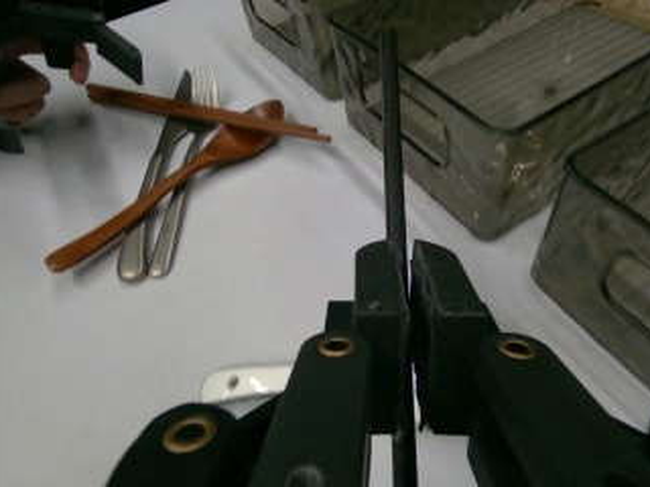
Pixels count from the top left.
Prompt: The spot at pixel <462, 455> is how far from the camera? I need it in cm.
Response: 17.7 cm

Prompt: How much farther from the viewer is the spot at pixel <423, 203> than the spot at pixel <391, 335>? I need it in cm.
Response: 18.8 cm

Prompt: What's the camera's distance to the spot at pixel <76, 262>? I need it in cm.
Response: 27.0 cm

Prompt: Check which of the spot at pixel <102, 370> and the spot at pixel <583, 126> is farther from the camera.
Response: the spot at pixel <102, 370>

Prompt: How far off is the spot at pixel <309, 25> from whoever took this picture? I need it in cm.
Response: 29.9 cm

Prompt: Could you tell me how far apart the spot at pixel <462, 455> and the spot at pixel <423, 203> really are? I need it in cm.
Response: 13.9 cm

